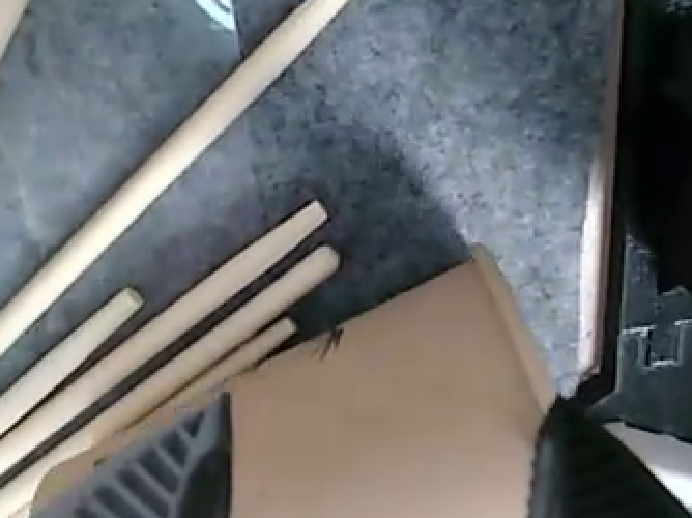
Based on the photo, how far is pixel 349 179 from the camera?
6.81 inches

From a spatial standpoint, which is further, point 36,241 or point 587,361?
point 587,361

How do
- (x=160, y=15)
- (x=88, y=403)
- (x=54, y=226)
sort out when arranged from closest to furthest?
(x=160, y=15), (x=54, y=226), (x=88, y=403)

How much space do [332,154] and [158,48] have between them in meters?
0.037

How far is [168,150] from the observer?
16.3cm

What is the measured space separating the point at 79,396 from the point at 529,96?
0.110 metres

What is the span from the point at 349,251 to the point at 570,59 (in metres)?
0.055

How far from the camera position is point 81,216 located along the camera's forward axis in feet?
0.557

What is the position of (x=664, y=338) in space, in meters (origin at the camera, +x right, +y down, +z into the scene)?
(0.070, 0.017, 0.209)

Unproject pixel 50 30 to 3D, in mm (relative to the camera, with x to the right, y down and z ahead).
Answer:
(-47, -36, 147)

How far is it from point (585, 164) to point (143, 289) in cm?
8.8

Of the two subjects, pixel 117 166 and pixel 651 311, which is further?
pixel 651 311

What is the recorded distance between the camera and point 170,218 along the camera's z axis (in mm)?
172

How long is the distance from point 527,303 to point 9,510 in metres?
0.126

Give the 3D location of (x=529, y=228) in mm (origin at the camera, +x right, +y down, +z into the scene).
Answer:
(36, -6, 187)

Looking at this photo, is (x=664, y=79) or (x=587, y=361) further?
(x=587, y=361)

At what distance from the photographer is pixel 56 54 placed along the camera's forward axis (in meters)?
0.149

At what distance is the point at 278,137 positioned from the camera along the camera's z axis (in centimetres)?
16.5

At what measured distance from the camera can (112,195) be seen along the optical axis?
0.550ft

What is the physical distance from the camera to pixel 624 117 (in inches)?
6.81

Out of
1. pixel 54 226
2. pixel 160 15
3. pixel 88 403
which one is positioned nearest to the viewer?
pixel 160 15

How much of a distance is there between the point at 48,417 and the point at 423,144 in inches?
3.93

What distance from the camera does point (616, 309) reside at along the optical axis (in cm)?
20.3
